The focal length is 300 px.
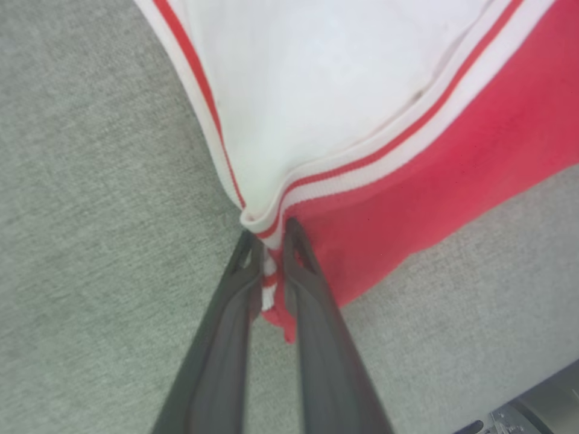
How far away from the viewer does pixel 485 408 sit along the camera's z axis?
0.15m

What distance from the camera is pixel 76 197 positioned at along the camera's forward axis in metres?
0.10

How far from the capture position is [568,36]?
3.95 inches

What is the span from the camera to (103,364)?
4.24 inches

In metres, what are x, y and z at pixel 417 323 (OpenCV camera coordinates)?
(0.054, 0.045, 0.126)

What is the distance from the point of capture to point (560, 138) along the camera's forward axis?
0.11m

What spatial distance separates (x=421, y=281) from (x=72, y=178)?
133 millimetres

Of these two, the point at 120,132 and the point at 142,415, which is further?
the point at 142,415

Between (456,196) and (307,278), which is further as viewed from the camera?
(456,196)

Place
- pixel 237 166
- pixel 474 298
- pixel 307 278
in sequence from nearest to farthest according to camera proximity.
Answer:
pixel 307 278 → pixel 237 166 → pixel 474 298

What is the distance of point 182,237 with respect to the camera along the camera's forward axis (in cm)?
10.2

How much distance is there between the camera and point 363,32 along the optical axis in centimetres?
9.3

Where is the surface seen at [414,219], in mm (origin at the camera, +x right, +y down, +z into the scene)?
(46, 1, 109)

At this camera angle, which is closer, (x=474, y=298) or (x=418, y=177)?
(x=418, y=177)

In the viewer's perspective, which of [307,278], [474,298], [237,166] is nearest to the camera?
[307,278]

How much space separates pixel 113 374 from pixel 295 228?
0.09 m

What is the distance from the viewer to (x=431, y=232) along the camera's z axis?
113mm

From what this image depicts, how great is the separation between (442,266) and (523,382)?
9.3cm

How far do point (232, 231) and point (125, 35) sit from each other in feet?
0.23

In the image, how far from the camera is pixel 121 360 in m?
0.11

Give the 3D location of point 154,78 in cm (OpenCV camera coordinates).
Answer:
(-4.3, -4.4, 9.1)

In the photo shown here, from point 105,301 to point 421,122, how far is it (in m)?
0.12

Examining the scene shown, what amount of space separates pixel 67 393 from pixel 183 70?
12.5 centimetres
